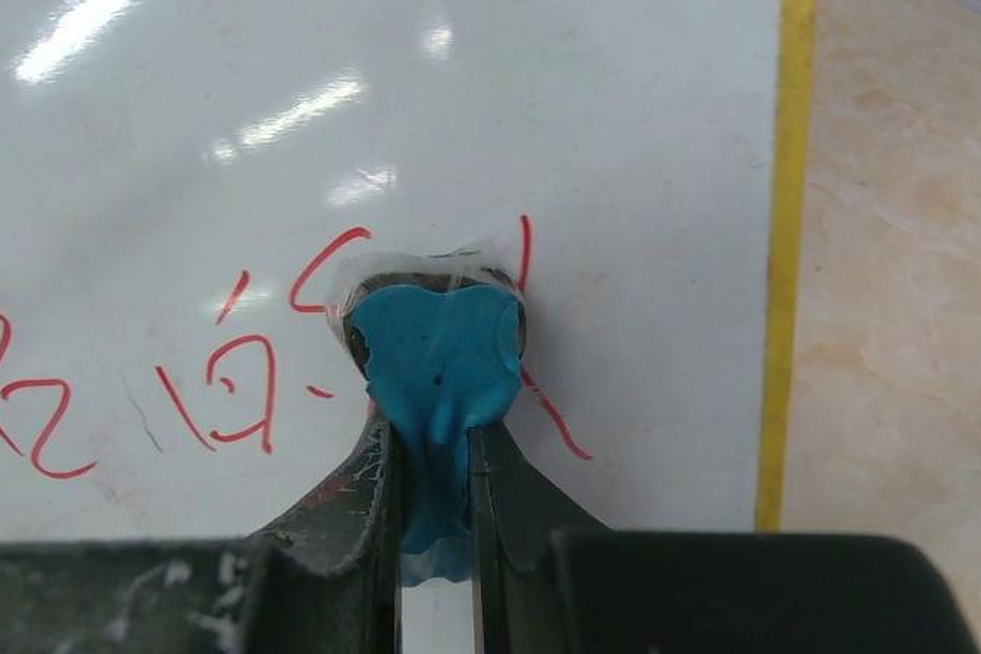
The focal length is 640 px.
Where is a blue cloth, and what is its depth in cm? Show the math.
Location: (442, 335)
Edges: (432, 292), (462, 579)
Span in pixels = sqrt((462 - 432)^2 + (579 - 292)^2) = 289 px
Actual span ≈ 5.9 cm
Depth = focal length * actual span / span in pixels = 640 * 5.9 / 289 = 13.1 cm
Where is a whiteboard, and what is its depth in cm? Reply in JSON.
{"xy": [135, 137], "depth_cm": 13.2}
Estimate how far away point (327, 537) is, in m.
0.076
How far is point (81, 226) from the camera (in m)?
0.142
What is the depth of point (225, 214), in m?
0.138
